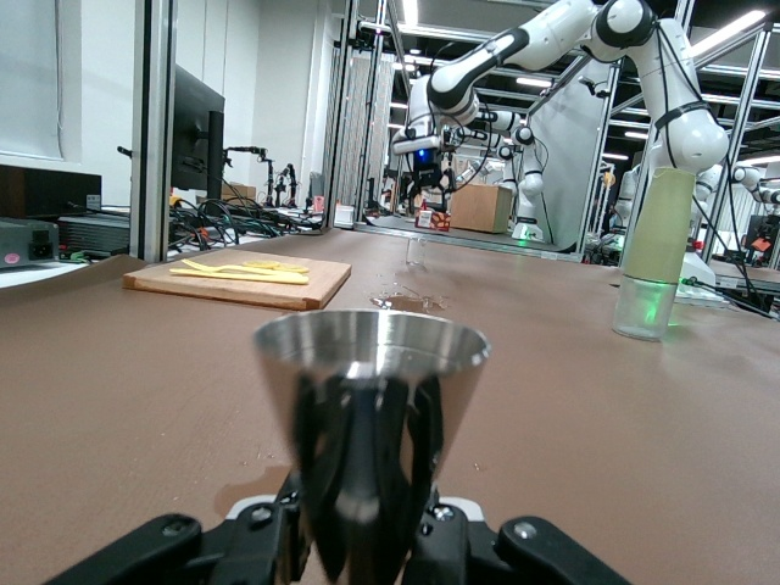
horizontal and vertical gripper correction for the silver cup at column 372, row 378: 1 centimetre right, then 5 centimetres up
